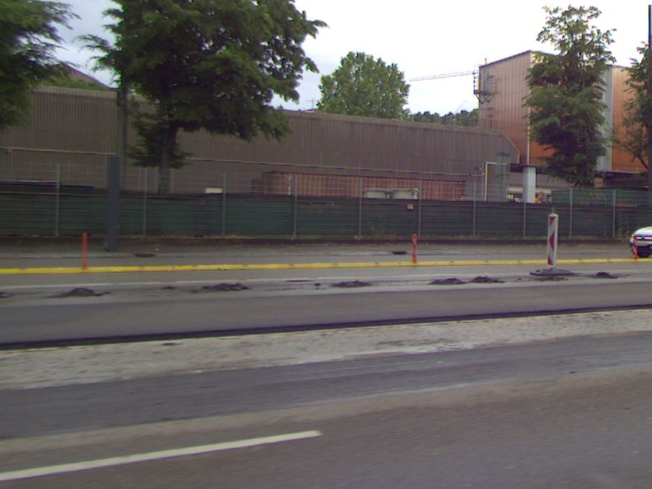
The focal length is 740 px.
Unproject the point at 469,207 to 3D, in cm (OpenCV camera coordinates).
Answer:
(591, -148, 2982)

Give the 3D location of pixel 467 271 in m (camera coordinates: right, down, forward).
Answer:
(2.87, 0.53, 14.75)

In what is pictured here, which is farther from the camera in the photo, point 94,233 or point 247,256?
point 94,233

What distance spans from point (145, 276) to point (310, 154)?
35243 millimetres

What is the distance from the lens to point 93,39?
25.7 meters

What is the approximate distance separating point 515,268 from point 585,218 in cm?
1814

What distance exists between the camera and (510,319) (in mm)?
9589

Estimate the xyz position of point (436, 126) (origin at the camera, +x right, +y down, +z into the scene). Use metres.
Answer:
(7.80, -7.96, 51.44)

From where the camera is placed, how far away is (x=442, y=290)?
37.9ft

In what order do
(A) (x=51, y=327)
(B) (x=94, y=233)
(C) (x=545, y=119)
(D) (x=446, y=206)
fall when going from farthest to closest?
1. (C) (x=545, y=119)
2. (D) (x=446, y=206)
3. (B) (x=94, y=233)
4. (A) (x=51, y=327)

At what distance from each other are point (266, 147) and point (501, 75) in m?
20.7

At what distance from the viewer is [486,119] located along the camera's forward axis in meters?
58.7

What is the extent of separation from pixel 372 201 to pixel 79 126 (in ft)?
73.4

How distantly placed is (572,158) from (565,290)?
23.2 meters

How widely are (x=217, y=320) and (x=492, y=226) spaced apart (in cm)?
2270

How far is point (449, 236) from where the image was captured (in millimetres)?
29406

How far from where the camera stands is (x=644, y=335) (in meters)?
8.21

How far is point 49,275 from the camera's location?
1413 centimetres

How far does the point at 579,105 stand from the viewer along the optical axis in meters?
31.5

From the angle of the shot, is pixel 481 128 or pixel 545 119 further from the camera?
pixel 481 128

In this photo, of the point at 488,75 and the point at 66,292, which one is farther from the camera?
the point at 488,75

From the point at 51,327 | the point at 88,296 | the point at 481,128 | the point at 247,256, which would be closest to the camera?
the point at 51,327

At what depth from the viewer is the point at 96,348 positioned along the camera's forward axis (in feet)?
27.0
